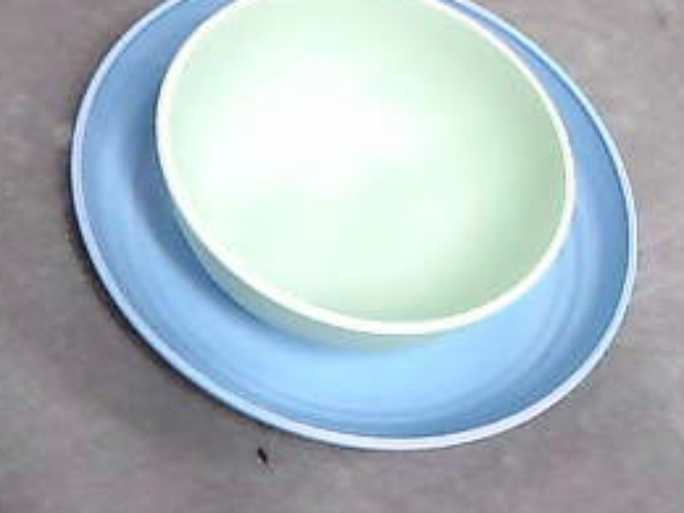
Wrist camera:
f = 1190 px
### Which is farther away in this picture, point x=611, y=353 or point x=495, y=9? Tell me briefly.
Looks like point x=495, y=9.

### Guess how far point x=435, y=303 is from the lens. I need it in cm. Tell me briefly.
Depth: 40.7cm.

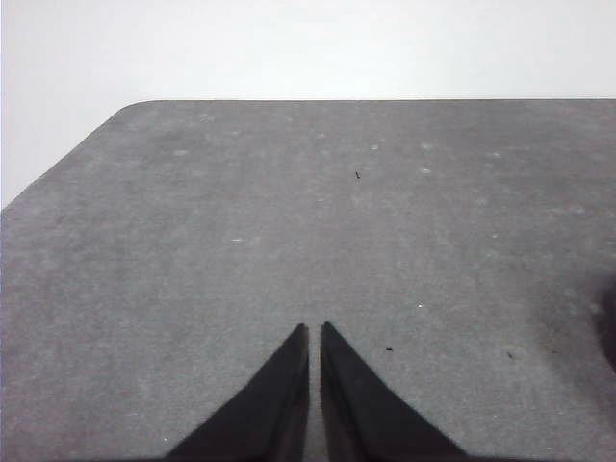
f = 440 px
### Which is farther away in this picture, point x=122, y=391 or point x=3, y=265? Tell me briefly.
Looks like point x=3, y=265.

### Guess how far point x=183, y=217 is from the lens. I need it in cm. Tell me briefly.
Depth: 40.5cm.

